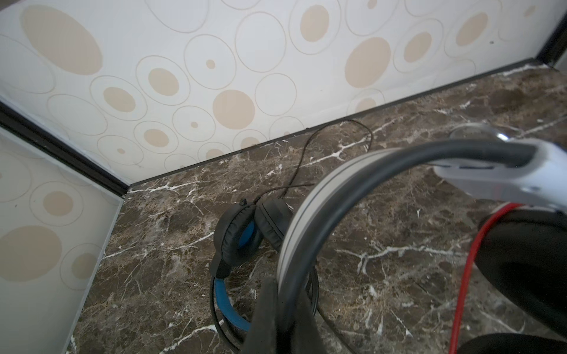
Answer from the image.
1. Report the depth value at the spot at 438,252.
309 millimetres
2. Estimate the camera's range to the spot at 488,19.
418 millimetres
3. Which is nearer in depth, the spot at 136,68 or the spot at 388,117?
The spot at 136,68
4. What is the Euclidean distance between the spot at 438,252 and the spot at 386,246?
72 millimetres
